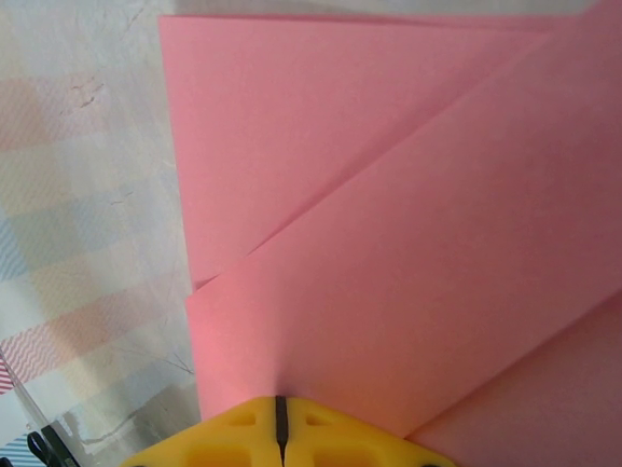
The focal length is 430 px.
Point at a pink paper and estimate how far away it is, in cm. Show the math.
Position in the image: (478, 239)
Endpoints: (378, 161), (518, 359)
Apparent span = sqrt((518 - 378)^2 + (359 - 161)^2) = 242 px
Actual span ≈ 3.0 cm
Depth = focal length * actual span / apparent span = 430 * 3.0 / 242 = 5.3 cm
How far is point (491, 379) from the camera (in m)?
0.06
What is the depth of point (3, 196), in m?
0.22
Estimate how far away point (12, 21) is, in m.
0.13
